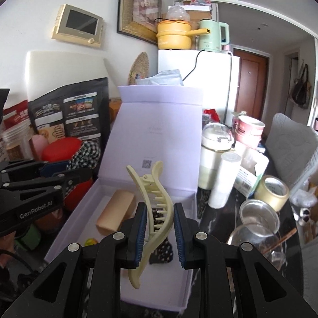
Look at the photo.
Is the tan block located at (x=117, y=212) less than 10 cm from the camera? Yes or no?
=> no
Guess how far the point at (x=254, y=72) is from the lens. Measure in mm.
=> 2586
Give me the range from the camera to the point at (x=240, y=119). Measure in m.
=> 0.372
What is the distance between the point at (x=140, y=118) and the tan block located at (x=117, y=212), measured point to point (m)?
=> 0.232
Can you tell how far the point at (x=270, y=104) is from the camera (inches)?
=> 95.2
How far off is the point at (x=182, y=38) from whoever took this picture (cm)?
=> 68.5
